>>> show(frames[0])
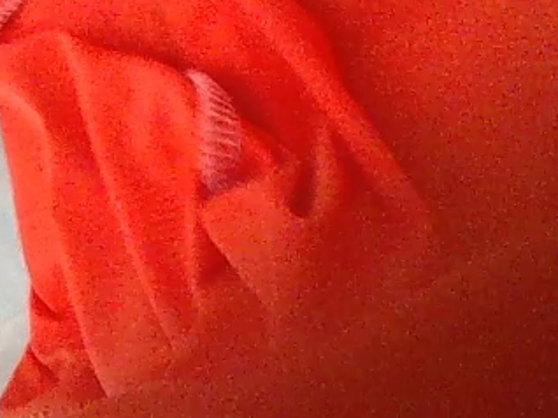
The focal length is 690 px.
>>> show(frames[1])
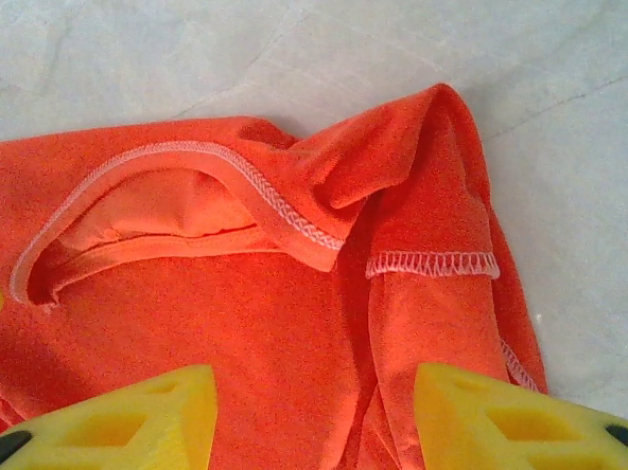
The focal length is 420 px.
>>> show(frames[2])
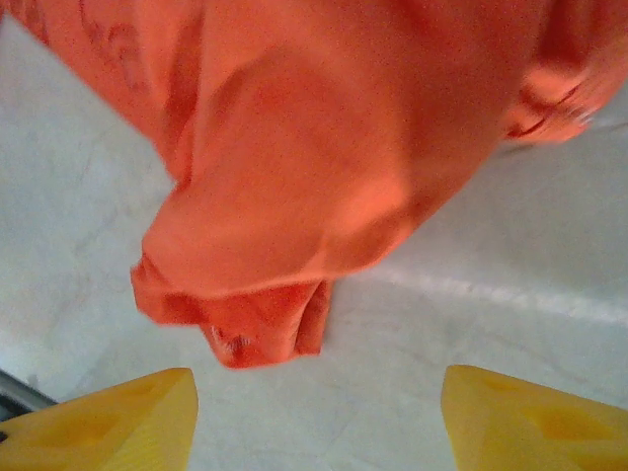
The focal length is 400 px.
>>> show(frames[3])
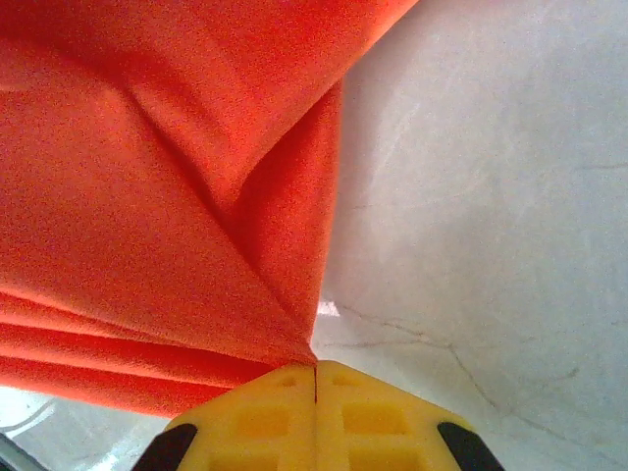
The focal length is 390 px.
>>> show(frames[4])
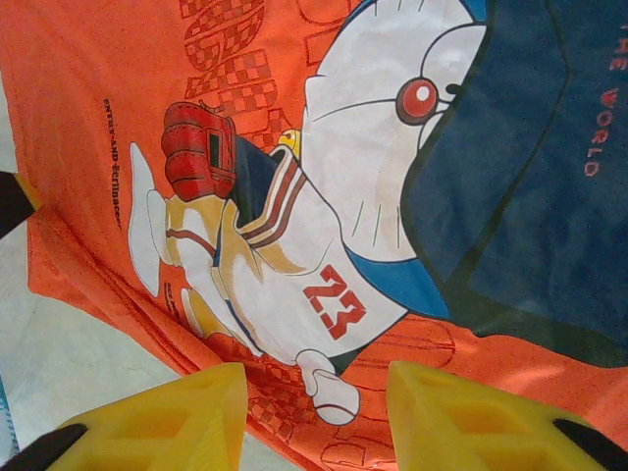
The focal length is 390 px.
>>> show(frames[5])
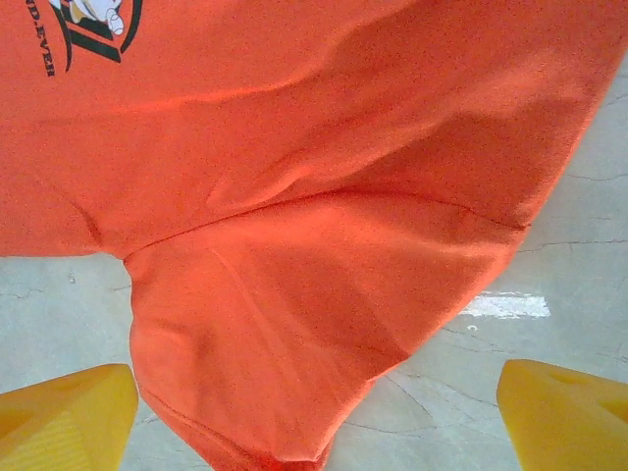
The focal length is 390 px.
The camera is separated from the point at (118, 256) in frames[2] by 21.6 cm.
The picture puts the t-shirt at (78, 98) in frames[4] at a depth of 31.1 cm.
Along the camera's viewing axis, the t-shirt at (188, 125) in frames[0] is 16.3 cm out.
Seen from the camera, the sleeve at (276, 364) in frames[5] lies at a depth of 17.4 cm.
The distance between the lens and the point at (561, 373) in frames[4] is 16.4 cm.
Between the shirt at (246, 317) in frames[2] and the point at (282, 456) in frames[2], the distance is 9.8 cm.
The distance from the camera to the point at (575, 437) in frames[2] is 6.9 cm.
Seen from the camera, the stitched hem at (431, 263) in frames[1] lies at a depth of 13.1 cm.
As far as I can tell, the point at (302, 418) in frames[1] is 19.3 cm from the camera.
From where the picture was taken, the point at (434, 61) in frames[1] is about 13.8 cm away.
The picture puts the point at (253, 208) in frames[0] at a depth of 15.0 cm.
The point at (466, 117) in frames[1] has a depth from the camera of 13.1 cm.
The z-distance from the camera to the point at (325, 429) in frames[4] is 23.3 cm.
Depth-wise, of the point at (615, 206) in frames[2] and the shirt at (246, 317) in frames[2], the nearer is the point at (615, 206) in frames[2].
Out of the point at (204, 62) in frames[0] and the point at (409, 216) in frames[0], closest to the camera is the point at (409, 216) in frames[0].
